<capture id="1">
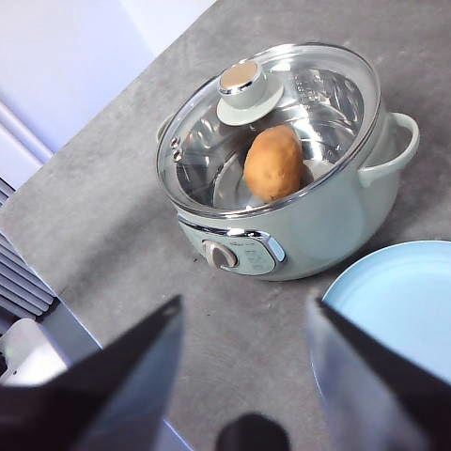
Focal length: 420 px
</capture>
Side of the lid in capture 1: right.
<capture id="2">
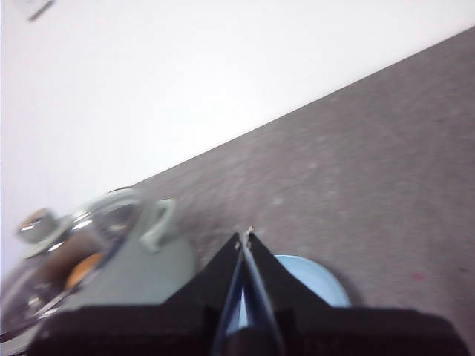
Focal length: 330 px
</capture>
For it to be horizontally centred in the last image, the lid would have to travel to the right.
